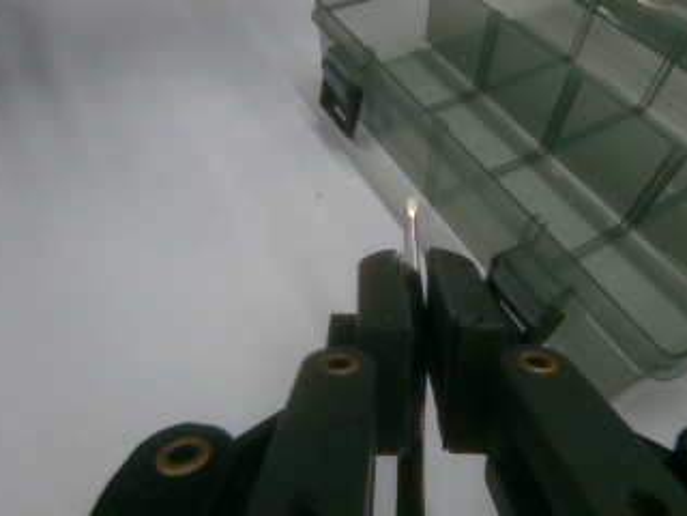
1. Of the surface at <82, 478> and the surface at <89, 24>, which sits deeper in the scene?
The surface at <89, 24>
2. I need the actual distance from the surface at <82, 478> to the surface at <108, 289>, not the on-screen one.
Around 2.5 inches
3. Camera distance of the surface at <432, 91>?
Around 9.0 inches
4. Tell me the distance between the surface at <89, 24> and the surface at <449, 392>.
Around 11.7 inches
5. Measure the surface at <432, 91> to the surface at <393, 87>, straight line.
Around 2.7 inches
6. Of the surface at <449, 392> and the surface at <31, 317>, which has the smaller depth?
The surface at <449, 392>
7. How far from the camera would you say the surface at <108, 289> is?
Around 6.9 inches
